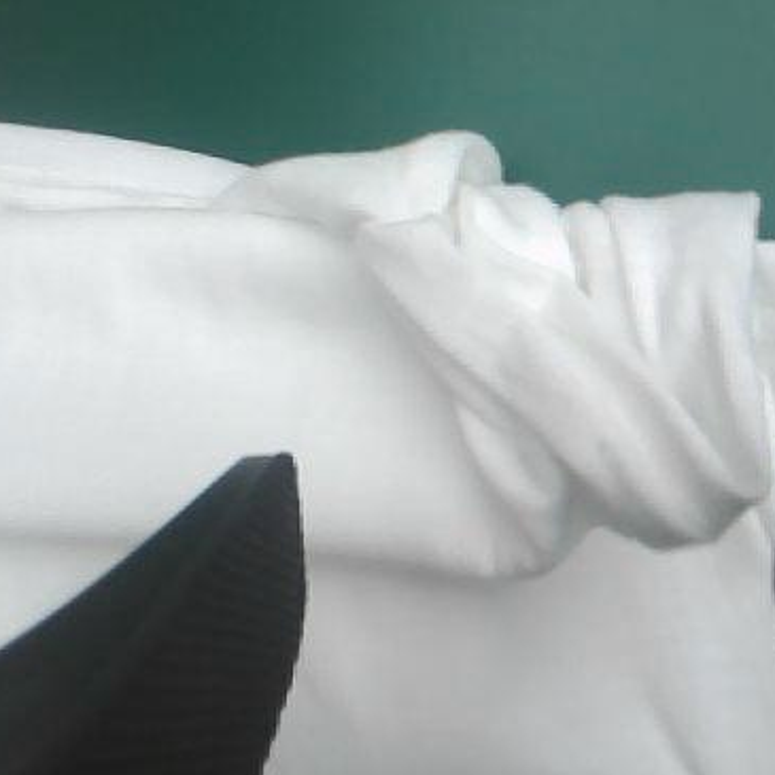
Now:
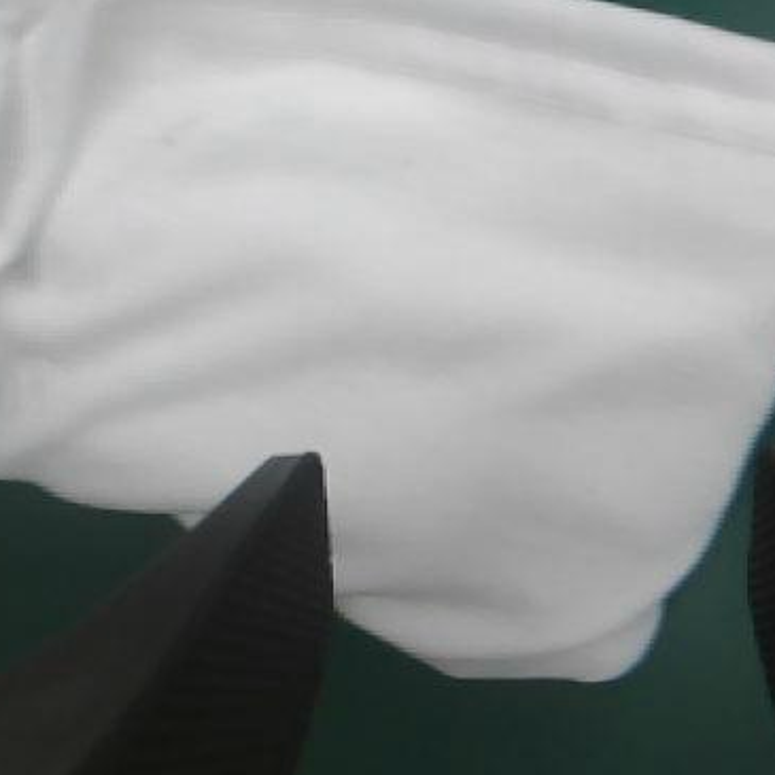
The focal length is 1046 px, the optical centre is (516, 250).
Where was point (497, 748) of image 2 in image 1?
out of view
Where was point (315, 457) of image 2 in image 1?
on the gripper
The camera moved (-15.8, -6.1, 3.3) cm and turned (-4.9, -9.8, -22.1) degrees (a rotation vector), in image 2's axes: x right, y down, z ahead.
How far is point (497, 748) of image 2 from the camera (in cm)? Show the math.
In image 1: out of view, so can't triangulate
Depth ≈ 22.8 cm
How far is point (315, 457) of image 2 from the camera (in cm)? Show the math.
In image 1: it moves with the camera, so can't triangulate
Depth ≈ 11.7 cm
